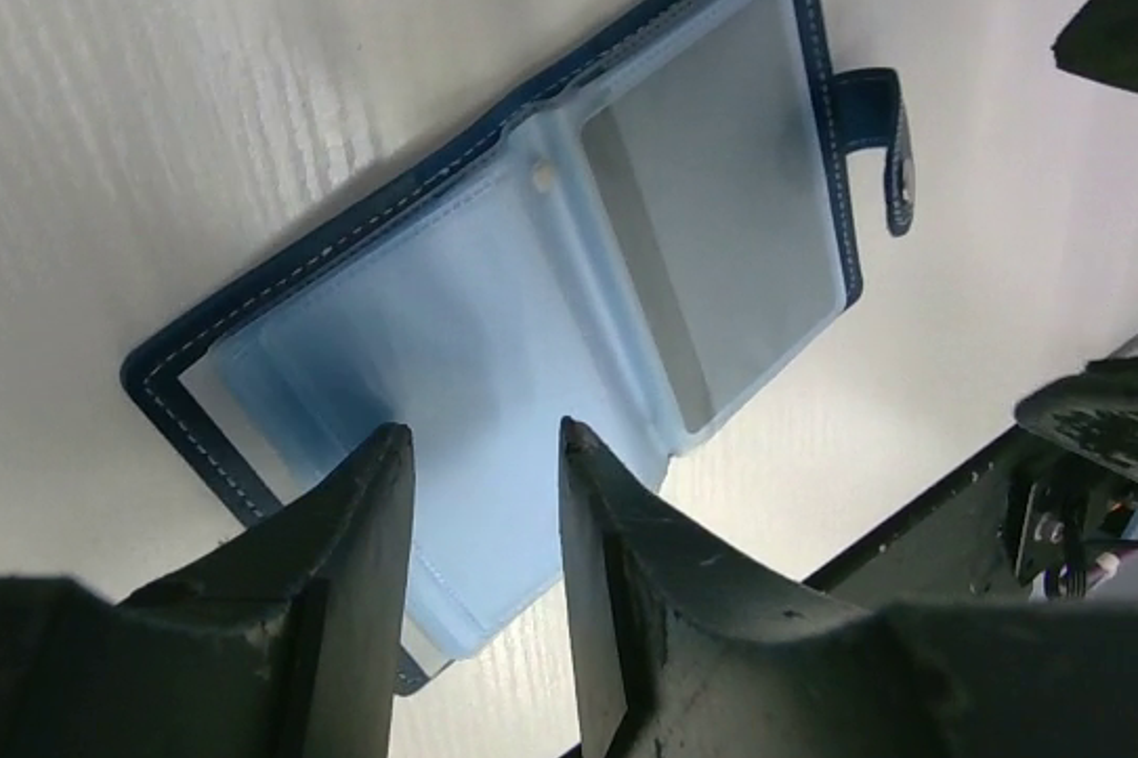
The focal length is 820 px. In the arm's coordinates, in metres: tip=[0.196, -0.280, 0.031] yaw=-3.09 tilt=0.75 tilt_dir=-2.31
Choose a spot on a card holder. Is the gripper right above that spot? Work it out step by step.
Card holder: pixel (626, 246)
Where the gripper would land: (451, 420)
Gap right in the image ~ 0.040 m
Gap up in the image ~ 0.030 m
Image right, in the arm's axes = (cos(yaw), sin(yaw)) = (cos(-3.09), sin(-3.09)) = (-0.999, -0.052)
Image up, in the arm's axes = (-sin(yaw), cos(yaw)) = (0.052, -0.999)
Move = gap right * image right + gap up * image up = 0.040 * (-0.999, -0.052) + 0.030 * (0.052, -0.999) = (-0.038, -0.032) m
New position = tip + move = (0.196, -0.280) + (-0.038, -0.032) = (0.158, -0.312) m
Distance to move = sqrt((-0.038)**2 + (-0.032)**2) = 0.050 m
Lined up (within 0.02 m)? 0.050 >= 0.02, so no
